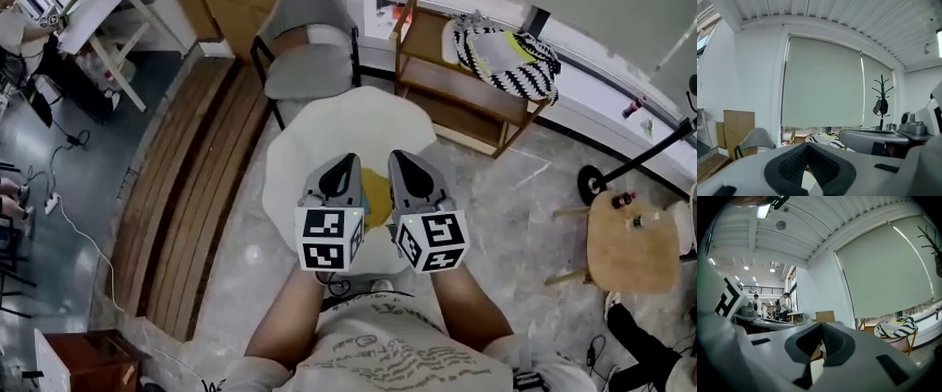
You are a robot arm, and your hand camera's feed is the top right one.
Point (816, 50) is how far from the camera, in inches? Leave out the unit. 56.4
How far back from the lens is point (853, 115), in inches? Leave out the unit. 61.6
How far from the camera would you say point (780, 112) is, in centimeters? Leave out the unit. 110.1
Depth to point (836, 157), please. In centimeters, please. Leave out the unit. 6.6
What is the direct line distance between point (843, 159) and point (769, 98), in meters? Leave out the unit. 1.165
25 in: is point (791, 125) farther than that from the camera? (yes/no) Yes
